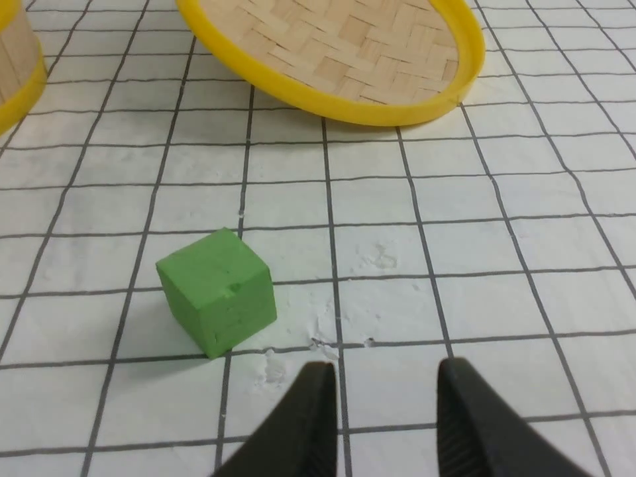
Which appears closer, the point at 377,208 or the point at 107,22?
the point at 377,208

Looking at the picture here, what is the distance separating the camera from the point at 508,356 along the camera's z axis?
0.256m

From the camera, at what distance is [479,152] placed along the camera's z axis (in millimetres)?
370

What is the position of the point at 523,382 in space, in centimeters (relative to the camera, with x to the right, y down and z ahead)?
(8.6, 6.1, 24.6)

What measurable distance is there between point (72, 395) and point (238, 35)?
0.243 meters

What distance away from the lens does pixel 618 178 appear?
347 mm

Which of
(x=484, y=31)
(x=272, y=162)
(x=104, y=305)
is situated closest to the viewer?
(x=104, y=305)

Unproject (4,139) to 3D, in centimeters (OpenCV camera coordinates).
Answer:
(-19.3, -6.1, 39.1)

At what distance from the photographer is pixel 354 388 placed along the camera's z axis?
247mm

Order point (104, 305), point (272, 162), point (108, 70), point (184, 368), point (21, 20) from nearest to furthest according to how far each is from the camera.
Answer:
point (184, 368), point (104, 305), point (272, 162), point (21, 20), point (108, 70)

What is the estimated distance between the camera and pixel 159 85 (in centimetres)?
43.5

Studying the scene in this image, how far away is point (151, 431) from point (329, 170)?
7.17 inches

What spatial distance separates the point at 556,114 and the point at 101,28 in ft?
1.190

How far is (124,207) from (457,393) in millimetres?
277

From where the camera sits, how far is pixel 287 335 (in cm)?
26.9

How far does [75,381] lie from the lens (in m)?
0.256

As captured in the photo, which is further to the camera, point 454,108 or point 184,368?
point 454,108

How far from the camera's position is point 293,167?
1.189 feet

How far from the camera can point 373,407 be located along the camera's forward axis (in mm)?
240

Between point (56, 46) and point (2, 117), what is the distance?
117mm

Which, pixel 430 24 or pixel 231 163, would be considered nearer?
pixel 231 163

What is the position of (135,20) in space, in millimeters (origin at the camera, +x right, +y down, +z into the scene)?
(-150, -180, 516)

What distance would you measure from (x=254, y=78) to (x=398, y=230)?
0.126 m
